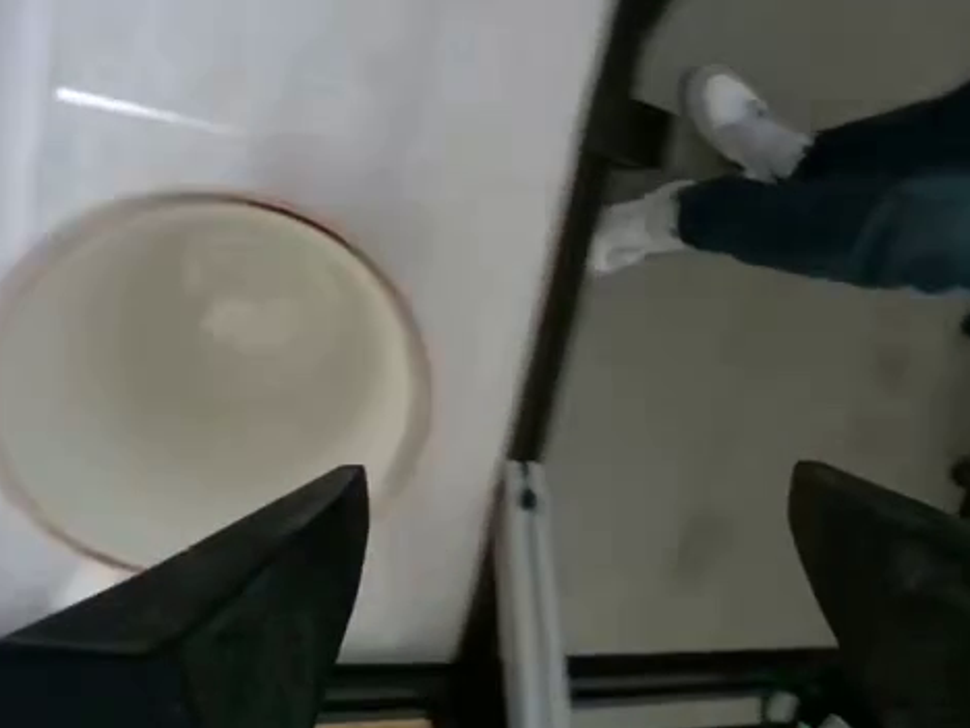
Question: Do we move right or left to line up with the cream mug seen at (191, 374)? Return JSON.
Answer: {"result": "left"}

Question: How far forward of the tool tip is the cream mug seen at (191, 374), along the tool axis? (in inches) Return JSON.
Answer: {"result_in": 1.6}

